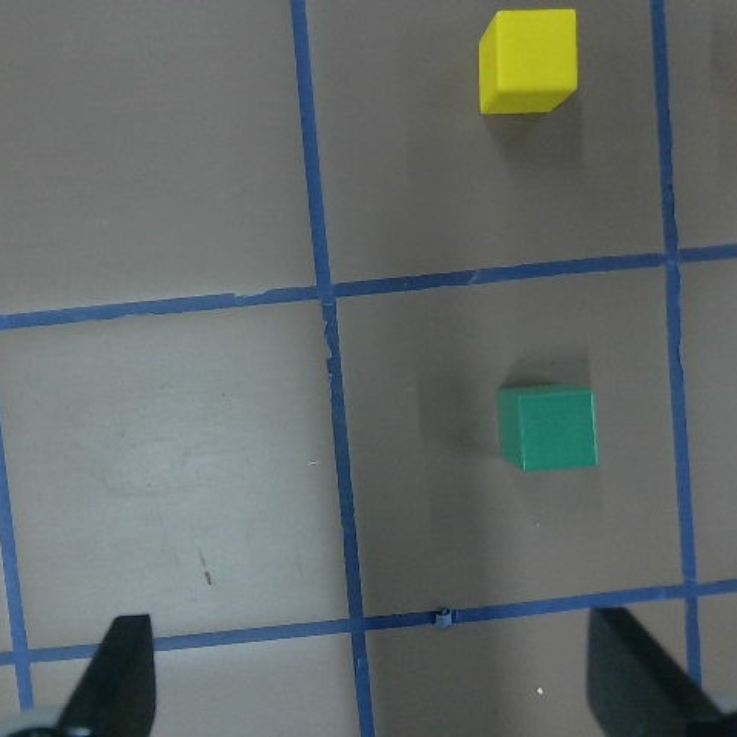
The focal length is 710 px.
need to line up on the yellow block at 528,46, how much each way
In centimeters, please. right 11.8 and up 22.2
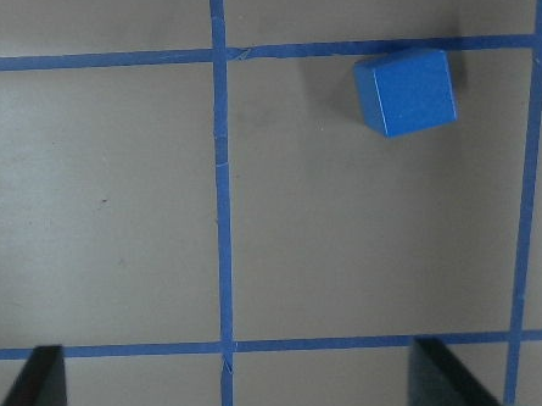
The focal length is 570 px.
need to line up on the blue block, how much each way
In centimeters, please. right 12.7 and up 7.4
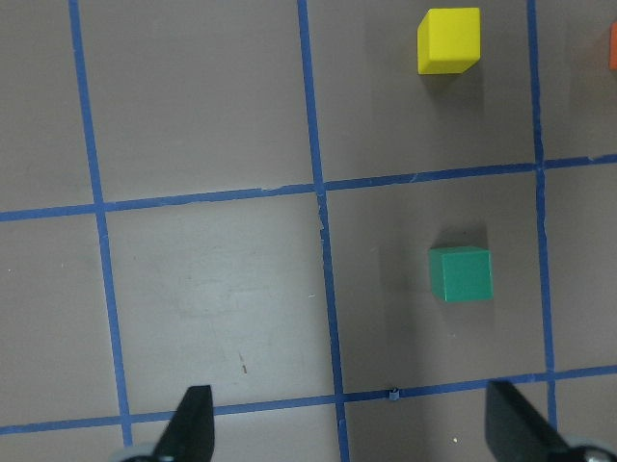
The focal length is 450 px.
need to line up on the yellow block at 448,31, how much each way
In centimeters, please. right 11.6 and up 21.8
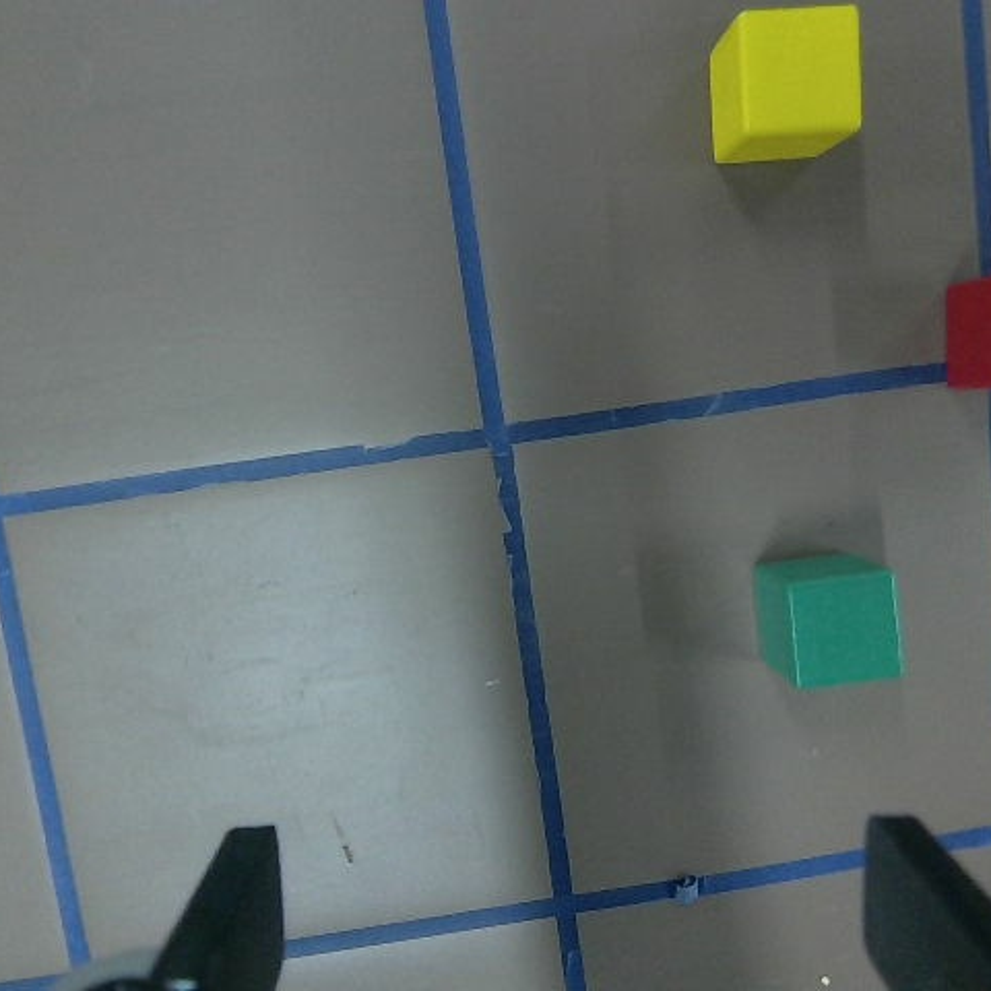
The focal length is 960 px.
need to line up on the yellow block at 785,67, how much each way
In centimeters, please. right 10.5 and up 20.5
